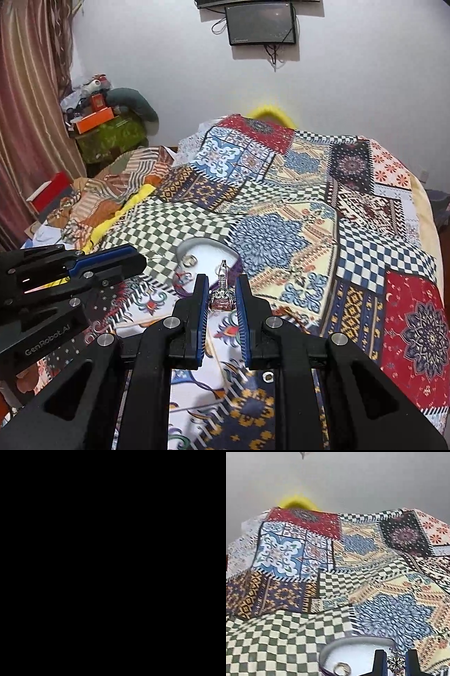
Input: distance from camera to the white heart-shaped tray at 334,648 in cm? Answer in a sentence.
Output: The white heart-shaped tray at 334,648 lies at roughly 27.5 cm from the camera.
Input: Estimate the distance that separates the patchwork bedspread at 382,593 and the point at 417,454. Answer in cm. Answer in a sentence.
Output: In the real scene, the patchwork bedspread at 382,593 and the point at 417,454 are separated by 128.2 cm, point to point.
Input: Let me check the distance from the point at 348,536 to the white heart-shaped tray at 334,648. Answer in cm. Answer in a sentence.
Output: In the real scene, the point at 348,536 and the white heart-shaped tray at 334,648 are separated by 48.2 cm, point to point.
